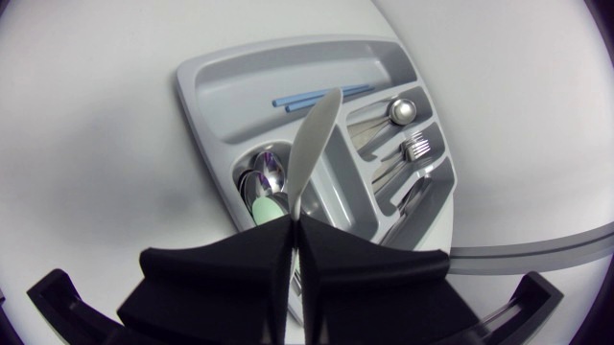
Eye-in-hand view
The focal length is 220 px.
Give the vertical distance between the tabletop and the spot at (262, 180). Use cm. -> approximately 2.3 cm
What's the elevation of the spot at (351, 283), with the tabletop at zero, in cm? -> approximately 15.5 cm
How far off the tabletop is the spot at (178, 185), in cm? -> approximately 0.0 cm
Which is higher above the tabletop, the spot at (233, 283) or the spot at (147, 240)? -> the spot at (233, 283)
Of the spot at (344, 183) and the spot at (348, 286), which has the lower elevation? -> the spot at (344, 183)
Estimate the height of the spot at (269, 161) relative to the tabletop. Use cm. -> approximately 2.7 cm
